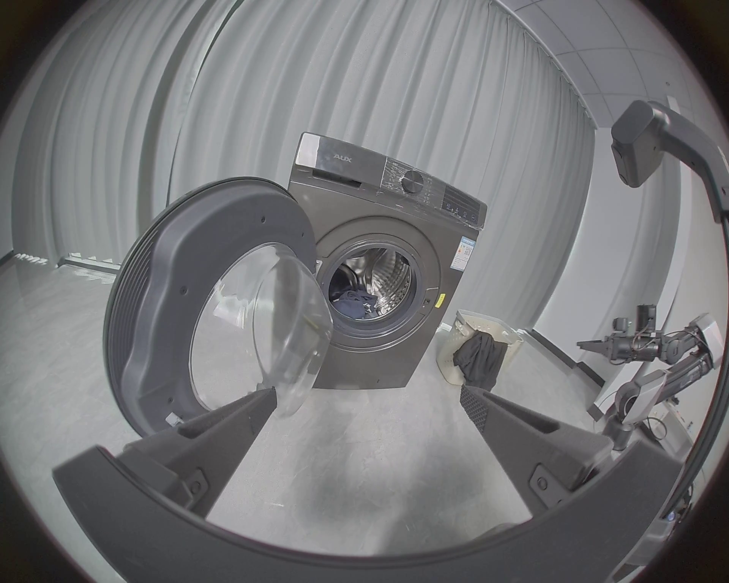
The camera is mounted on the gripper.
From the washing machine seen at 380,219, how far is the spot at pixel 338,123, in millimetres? 728 millimetres.
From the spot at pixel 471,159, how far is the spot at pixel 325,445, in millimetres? 1639 millimetres.
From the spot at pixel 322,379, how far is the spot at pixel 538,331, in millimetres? 2580 millimetres.
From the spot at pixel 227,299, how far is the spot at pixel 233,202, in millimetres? 107 millimetres.
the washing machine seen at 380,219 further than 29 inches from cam No.
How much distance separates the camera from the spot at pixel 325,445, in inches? 21.5 inches.
